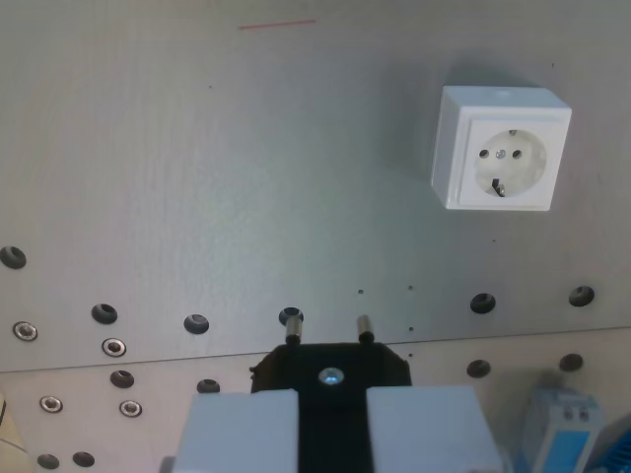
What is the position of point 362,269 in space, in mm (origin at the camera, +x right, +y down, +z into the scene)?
(31, 20, 424)

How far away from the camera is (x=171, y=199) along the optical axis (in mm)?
397

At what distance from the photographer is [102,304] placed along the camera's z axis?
1.427 feet

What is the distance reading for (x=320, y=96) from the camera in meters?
0.37

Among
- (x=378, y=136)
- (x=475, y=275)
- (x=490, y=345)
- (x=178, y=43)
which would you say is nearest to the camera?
(x=178, y=43)

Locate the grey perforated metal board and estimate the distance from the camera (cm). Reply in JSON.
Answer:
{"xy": [197, 177], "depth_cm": 39.0}

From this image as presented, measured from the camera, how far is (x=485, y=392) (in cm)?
47.7

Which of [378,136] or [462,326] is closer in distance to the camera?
[378,136]

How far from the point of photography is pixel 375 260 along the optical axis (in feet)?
1.38

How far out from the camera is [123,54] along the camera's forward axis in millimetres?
355

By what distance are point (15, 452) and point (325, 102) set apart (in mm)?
395

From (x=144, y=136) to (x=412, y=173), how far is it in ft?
0.57

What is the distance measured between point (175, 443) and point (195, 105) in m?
0.29

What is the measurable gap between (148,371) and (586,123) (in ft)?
1.17

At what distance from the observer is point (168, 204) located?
15.69 inches

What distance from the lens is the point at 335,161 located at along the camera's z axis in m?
0.39

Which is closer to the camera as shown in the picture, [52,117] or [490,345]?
[52,117]

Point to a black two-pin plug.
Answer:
(331, 363)

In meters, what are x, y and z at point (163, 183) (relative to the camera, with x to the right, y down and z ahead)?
(-0.102, -0.038, 0.392)

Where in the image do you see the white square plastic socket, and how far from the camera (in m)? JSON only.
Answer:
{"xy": [502, 148], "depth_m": 0.348}
